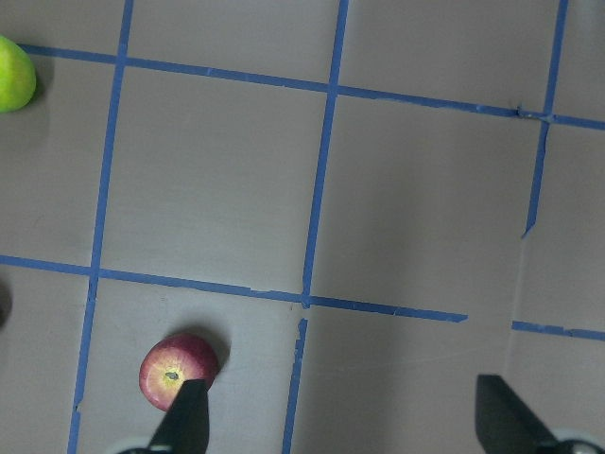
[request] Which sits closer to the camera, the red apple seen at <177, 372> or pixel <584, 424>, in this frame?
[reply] the red apple seen at <177, 372>
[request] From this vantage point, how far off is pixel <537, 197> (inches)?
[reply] 19.5 in
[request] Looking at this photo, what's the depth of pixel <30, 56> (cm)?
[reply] 48.7 cm
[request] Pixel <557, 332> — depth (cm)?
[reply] 49.7 cm
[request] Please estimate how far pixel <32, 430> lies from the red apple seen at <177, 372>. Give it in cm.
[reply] 21.2 cm
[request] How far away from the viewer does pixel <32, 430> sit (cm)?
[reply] 49.5 cm
